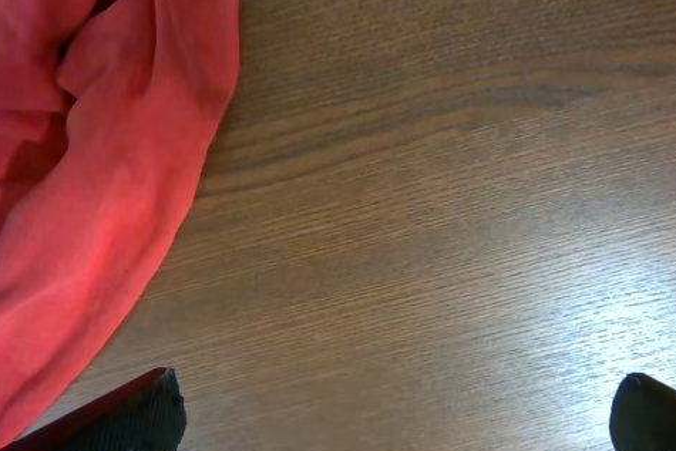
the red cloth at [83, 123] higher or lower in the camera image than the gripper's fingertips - higher
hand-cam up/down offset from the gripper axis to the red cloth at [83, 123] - 2.8 centimeters up
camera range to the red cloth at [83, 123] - 20.6 centimeters
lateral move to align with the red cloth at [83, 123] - 14.2 centimeters left
